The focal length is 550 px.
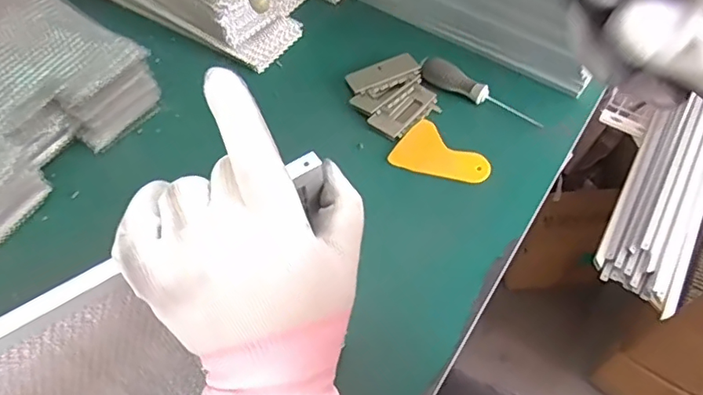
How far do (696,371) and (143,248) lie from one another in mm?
1005

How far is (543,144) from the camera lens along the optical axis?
2.012 ft

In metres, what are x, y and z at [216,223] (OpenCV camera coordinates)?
(-0.060, 0.012, 0.246)

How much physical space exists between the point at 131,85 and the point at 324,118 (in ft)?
0.716

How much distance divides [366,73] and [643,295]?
0.451m

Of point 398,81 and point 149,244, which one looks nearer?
point 149,244

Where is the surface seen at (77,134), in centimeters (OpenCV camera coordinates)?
(-30.2, -6.9, 60.8)

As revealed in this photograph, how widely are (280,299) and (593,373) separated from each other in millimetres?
1074

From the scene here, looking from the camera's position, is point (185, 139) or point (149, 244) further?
point (185, 139)

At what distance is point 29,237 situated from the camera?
1.837 feet

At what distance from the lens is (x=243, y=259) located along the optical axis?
0.816 ft

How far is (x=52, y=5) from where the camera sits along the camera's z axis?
0.651 m

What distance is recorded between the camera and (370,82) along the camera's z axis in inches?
25.92

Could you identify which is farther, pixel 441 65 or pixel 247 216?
pixel 441 65

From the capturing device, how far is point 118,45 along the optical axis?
57.9 cm

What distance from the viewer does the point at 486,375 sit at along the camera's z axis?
127.0cm

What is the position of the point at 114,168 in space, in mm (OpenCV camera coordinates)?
(-261, -32, 611)

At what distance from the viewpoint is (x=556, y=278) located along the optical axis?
1.167m

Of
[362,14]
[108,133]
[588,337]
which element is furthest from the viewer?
[588,337]

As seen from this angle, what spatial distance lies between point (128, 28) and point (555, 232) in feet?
2.955

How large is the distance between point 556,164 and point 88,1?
65.6cm

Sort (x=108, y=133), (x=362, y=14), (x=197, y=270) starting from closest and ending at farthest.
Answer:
(x=197, y=270) → (x=108, y=133) → (x=362, y=14)

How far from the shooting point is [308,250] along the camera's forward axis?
262mm
